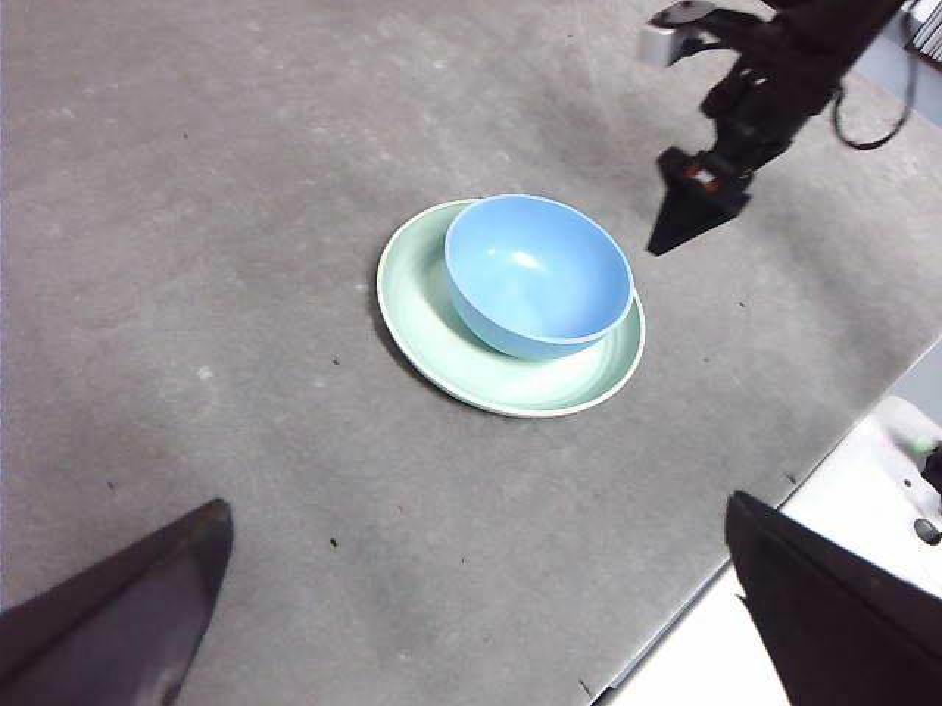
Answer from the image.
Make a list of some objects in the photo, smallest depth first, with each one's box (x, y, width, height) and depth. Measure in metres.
1. light green plate: [377, 200, 268, 218], 0.482 m
2. blue bowl: [445, 194, 188, 166], 0.519 m

